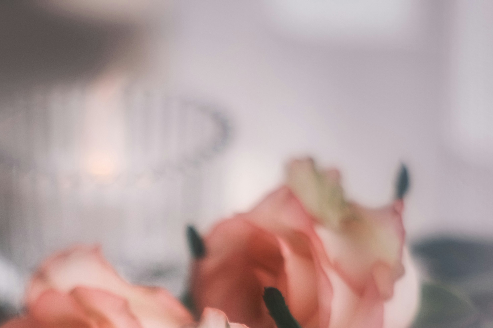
Of the rose petal at [107, 279] and the glass candle holder, the shallower in depth is the rose petal.
